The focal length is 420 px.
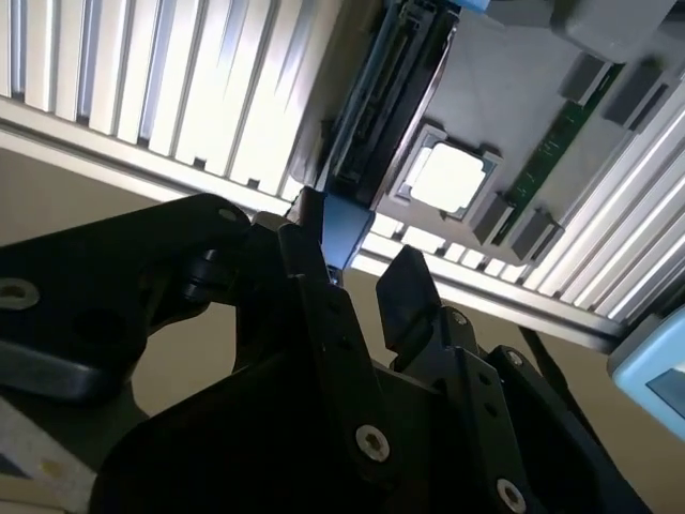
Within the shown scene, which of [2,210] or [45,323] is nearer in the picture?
[45,323]

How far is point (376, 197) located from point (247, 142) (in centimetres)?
17.5

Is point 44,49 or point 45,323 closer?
point 45,323

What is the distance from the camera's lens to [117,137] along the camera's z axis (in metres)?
0.294

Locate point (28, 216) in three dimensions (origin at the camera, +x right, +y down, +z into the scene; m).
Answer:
(-0.245, -0.034, 0.325)

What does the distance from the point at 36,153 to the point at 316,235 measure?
0.284m

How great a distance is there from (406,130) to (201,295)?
8.7cm

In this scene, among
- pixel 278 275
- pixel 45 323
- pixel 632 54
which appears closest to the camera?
pixel 45 323

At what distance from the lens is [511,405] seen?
0.326 feet

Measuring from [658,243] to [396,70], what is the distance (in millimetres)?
331

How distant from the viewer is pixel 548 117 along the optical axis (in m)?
0.285

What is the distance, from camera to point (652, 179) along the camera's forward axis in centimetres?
31.8

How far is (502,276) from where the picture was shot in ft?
1.189

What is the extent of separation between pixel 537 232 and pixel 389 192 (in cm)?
11.6

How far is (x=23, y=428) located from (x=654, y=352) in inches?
17.21

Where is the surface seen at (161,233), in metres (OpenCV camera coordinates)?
(-0.037, -0.005, 0.086)

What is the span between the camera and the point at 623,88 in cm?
27.3

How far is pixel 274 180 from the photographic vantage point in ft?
1.021

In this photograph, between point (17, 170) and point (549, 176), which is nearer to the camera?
point (549, 176)

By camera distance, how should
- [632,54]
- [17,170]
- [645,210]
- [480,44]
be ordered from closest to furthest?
[632,54]
[480,44]
[17,170]
[645,210]

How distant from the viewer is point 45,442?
0.182ft

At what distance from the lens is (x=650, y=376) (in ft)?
1.225

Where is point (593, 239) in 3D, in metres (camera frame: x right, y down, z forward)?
(0.206, -0.018, 0.345)
